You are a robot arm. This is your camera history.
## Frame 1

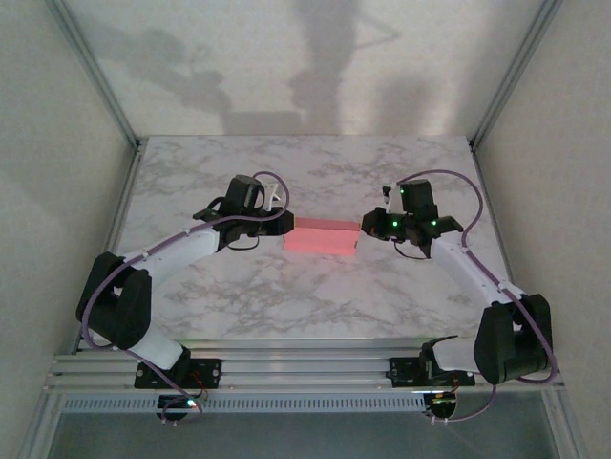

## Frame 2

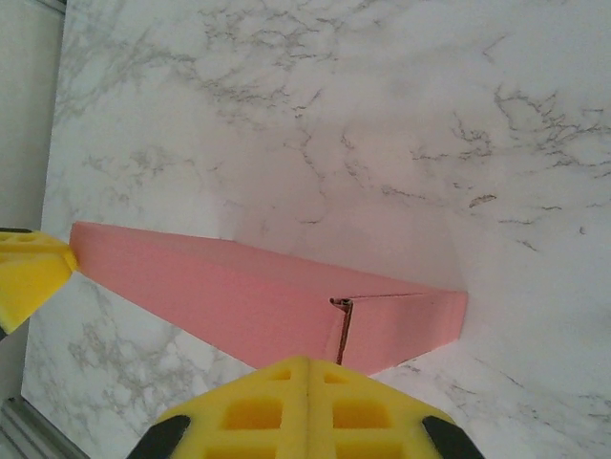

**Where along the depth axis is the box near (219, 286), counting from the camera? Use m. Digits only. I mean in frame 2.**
0.141

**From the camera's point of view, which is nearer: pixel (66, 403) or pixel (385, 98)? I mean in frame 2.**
pixel (385, 98)

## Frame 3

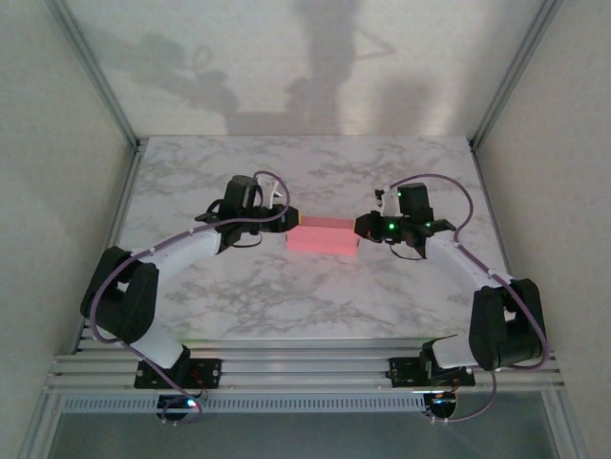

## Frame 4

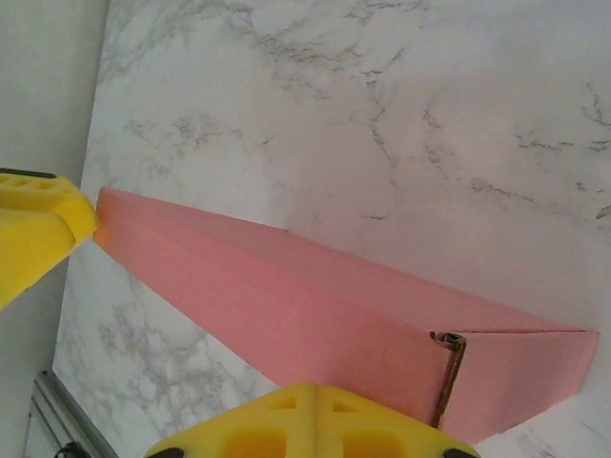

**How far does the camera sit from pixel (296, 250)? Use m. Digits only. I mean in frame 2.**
0.288

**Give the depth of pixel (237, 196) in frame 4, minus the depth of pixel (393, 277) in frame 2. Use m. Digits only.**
0.116

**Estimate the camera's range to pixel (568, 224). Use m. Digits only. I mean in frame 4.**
0.178

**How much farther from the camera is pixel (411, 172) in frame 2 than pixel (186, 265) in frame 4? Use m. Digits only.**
0.098

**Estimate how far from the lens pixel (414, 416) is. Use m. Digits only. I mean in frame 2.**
0.064

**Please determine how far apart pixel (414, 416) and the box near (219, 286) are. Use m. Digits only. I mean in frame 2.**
0.093

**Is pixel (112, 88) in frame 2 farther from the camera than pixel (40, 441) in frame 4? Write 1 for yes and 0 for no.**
0

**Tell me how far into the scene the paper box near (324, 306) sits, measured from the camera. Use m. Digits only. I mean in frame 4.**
0.095

